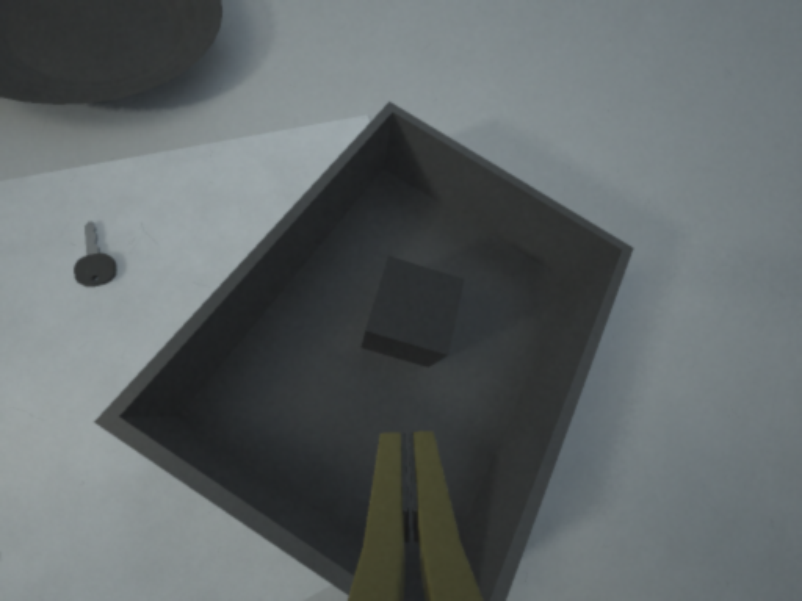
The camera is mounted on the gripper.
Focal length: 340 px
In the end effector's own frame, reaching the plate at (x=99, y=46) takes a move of 245 millimeters to the left, 156 millimeters up and 275 millimeters forward.
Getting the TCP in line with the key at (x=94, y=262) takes 199 millimeters to the left and 7 millimeters up.
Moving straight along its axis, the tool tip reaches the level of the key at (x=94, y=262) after 151 millimeters.
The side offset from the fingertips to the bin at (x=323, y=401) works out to 49 millimeters to the left.
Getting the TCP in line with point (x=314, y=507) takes 51 millimeters to the left and 117 millimeters down.
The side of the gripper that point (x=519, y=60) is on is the right.
